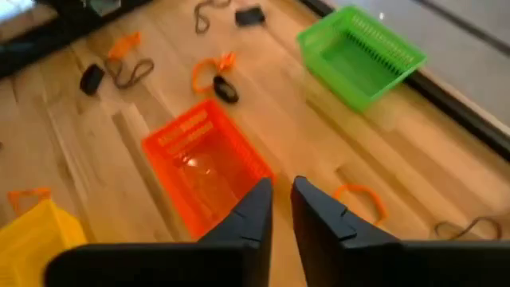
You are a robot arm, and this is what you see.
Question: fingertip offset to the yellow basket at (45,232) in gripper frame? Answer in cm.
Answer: The end effector reaches the yellow basket at (45,232) with its fingertips after moving 29.1 cm to the left, 17.0 cm down and 17.6 cm forward.

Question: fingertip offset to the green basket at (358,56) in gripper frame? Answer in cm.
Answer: The end effector reaches the green basket at (358,56) with its fingertips after moving 15.1 cm to the right, 4.1 cm up and 35.2 cm forward.

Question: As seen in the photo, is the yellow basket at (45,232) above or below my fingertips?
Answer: In the photo, the yellow basket at (45,232) is below the fingertips.

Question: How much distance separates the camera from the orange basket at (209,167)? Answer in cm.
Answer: Looking through the camera, the orange basket at (209,167) is about 36.8 cm away.

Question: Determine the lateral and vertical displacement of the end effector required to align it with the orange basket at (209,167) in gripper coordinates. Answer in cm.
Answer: The alignment correction needed for the orange basket at (209,167) in the tool frame is 8.2 cm to the left and 10.5 cm down.

